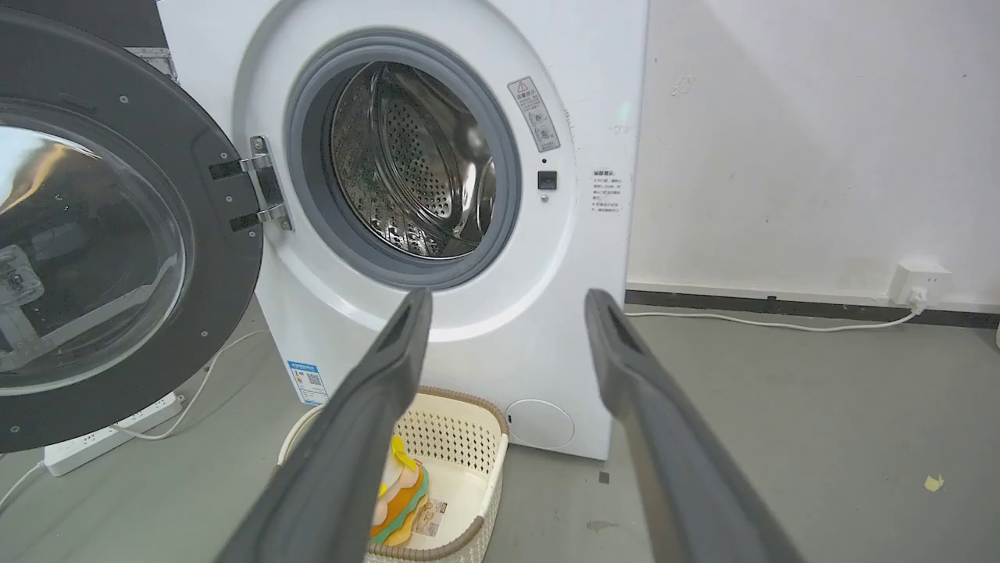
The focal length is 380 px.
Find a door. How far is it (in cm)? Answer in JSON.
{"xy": [101, 249], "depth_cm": 41.4}
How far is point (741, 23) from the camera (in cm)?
73.1
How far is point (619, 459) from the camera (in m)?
0.653
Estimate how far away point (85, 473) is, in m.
0.698
